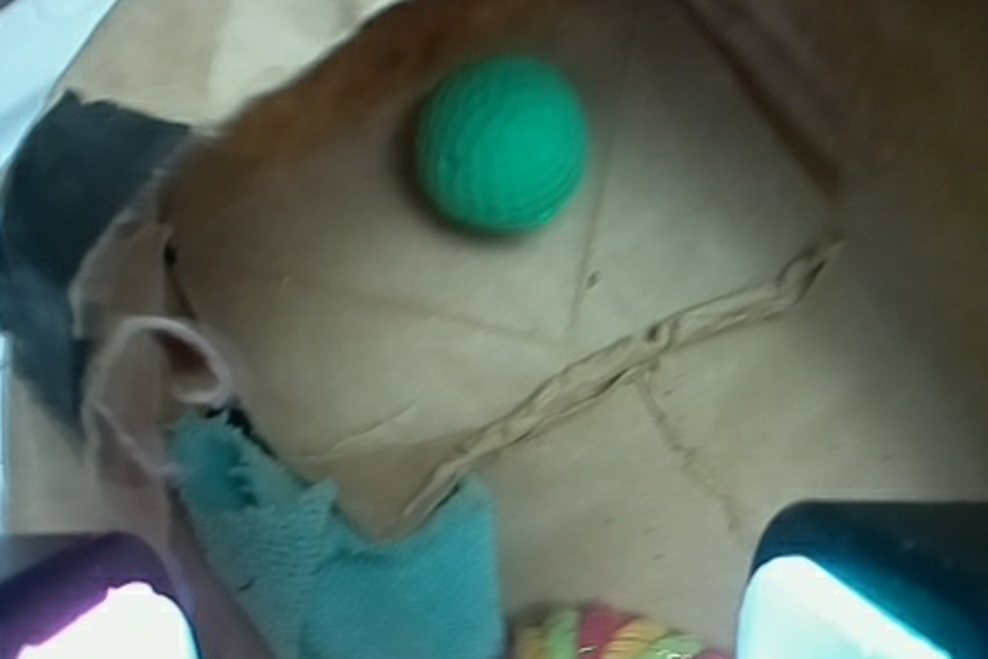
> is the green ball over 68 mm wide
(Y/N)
N.
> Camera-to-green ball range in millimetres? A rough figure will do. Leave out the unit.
164
